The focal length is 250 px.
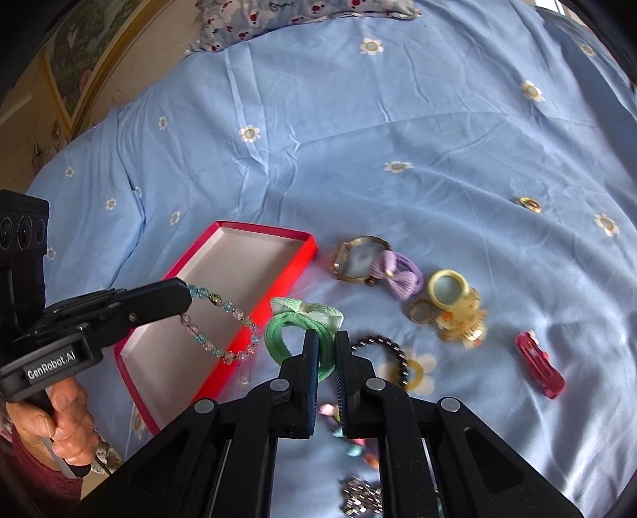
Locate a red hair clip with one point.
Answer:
(540, 359)

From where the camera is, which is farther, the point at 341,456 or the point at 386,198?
the point at 386,198

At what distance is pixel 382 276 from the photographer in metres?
0.22

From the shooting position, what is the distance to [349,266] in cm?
26.2

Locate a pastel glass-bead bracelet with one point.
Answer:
(223,325)

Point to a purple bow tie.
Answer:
(400, 277)

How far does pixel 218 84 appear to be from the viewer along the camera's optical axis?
1.351 feet

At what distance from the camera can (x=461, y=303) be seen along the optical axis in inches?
6.41

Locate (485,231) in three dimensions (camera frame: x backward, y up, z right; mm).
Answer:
(-208, 42, 164)

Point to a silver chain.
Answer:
(360, 496)

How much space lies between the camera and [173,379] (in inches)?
9.12

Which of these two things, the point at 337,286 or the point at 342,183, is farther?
the point at 342,183

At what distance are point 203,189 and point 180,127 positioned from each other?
0.20 m

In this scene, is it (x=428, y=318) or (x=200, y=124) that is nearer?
(x=428, y=318)

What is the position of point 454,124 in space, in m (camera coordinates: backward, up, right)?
(-0.319, 0.256, 0.225)

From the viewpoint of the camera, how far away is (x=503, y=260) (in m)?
0.18

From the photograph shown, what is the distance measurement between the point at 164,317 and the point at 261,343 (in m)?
0.12

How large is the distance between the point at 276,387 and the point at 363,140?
44.1 cm

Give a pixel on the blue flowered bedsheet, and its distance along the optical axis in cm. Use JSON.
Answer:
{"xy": [398, 120], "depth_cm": 36.8}

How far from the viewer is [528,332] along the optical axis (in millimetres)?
132

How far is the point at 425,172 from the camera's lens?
1.014ft

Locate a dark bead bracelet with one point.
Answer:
(394, 359)

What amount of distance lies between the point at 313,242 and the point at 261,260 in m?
0.08
